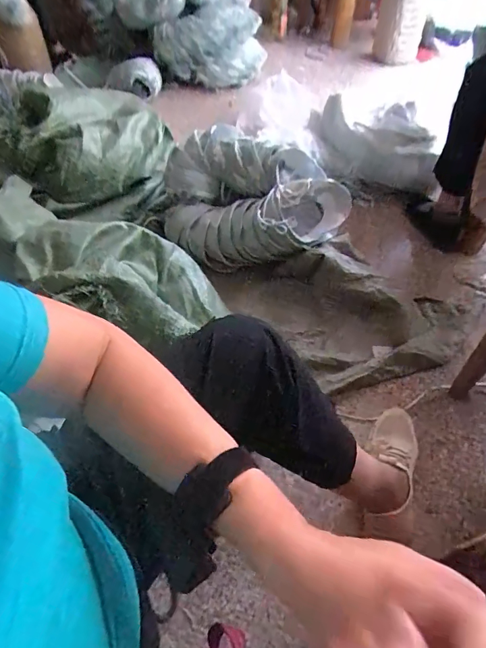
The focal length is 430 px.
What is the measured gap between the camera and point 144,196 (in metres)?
1.188

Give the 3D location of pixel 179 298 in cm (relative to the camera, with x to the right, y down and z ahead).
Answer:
(-13.0, -5.2, 87.8)

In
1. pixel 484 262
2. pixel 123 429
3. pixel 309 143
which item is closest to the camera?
pixel 123 429

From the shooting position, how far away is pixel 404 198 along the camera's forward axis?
1384mm

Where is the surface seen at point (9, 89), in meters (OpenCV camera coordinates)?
(-0.910, -0.915, 1.666)

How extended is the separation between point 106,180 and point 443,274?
3.190ft

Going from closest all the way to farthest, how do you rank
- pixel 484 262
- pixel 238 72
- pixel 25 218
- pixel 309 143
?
pixel 25 218 → pixel 484 262 → pixel 309 143 → pixel 238 72

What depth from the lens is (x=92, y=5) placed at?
5.931 ft

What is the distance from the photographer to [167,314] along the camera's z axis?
0.757 m

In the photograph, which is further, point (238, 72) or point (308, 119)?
point (238, 72)

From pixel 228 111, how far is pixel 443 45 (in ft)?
3.840

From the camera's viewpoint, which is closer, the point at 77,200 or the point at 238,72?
the point at 77,200

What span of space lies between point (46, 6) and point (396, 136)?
173.3cm

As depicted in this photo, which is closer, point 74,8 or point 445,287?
point 445,287

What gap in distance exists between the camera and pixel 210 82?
1.841 meters

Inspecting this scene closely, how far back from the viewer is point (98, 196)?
1.186 m

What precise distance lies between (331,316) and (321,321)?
3.0cm

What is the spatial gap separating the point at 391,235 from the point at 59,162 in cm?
104.5

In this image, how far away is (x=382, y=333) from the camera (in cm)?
103.2

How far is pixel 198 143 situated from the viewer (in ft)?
3.598

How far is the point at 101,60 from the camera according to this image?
1.824m

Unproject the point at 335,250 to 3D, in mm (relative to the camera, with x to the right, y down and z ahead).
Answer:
(237, -187, 1091)

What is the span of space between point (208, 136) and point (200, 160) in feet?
0.214
